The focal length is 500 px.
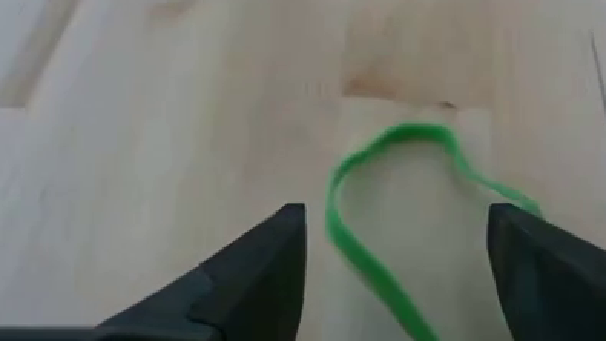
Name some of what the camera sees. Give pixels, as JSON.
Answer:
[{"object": "green rubber band", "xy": [404, 241]}]

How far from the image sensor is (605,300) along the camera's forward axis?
0.063 m

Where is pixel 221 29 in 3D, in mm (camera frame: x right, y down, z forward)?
(-25, -44, 157)

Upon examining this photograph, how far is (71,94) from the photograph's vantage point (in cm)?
14.8

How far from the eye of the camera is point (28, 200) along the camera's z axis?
5.21 inches

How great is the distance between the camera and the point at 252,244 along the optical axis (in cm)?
8.6

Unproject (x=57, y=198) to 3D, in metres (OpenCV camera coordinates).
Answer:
(-0.061, 0.007, 0.132)

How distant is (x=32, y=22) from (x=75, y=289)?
3.56 inches

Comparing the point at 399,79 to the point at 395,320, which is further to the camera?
the point at 399,79

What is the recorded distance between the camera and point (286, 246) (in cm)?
8.6

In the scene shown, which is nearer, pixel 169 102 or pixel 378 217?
pixel 378 217

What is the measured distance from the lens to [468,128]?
13.5 cm

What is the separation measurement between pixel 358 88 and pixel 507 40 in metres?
0.052

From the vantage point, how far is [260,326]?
7.4 cm

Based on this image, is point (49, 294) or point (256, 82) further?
point (256, 82)

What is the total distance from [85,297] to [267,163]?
0.052 metres

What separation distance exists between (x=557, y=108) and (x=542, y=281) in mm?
76

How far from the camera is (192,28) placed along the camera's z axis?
158 mm
